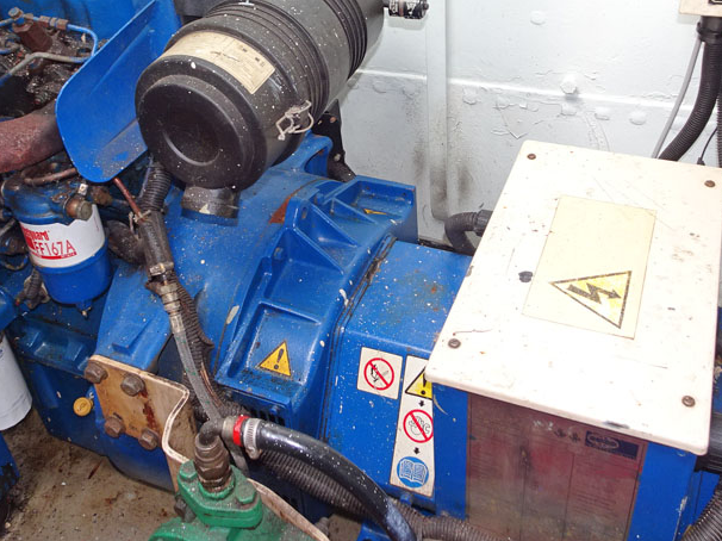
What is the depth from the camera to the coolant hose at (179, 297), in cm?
84.5
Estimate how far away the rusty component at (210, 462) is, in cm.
69.0
